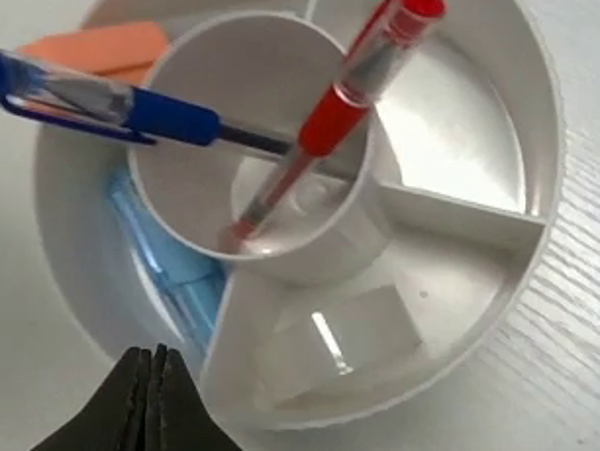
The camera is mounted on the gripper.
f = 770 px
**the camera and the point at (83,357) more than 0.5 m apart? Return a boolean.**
False

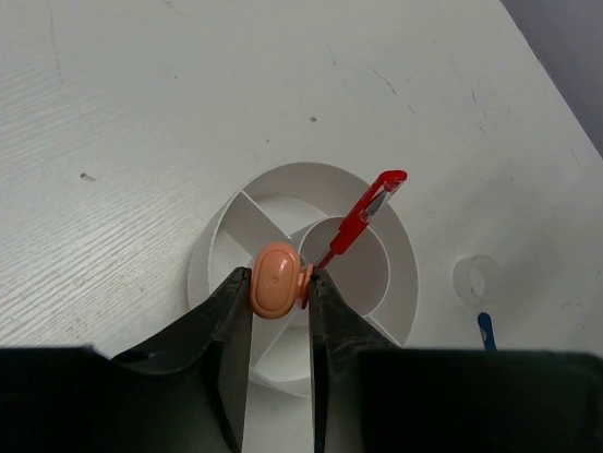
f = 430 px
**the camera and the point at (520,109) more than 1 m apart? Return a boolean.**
False

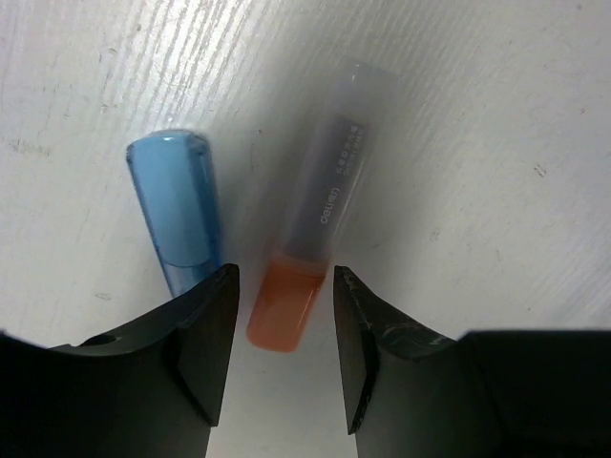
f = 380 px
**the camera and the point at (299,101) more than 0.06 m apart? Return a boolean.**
True

